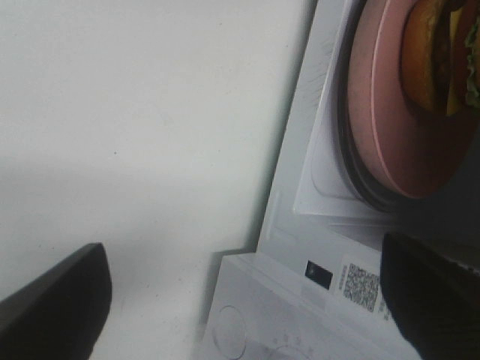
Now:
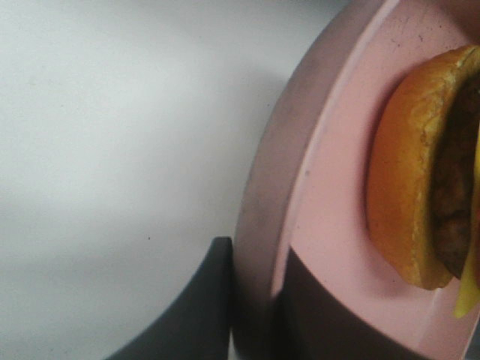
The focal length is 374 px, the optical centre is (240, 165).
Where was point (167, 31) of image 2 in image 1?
out of view
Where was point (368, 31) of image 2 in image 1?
out of view
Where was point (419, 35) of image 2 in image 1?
out of view
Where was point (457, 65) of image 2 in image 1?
out of view
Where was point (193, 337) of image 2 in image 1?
on the gripper
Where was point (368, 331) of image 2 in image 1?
on the gripper
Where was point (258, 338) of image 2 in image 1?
on the gripper
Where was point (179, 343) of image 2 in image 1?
on the gripper
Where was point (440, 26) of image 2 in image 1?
out of view
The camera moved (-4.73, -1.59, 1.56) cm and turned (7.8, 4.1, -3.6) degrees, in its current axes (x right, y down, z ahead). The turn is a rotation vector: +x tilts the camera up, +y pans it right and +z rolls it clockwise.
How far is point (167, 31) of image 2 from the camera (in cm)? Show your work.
Match in image 1: out of view, so can't triangulate
Depth by eye ≈ 20.6 cm
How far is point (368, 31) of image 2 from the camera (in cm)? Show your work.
Match in image 1: out of view, so can't triangulate
Depth by eye ≈ 8.7 cm
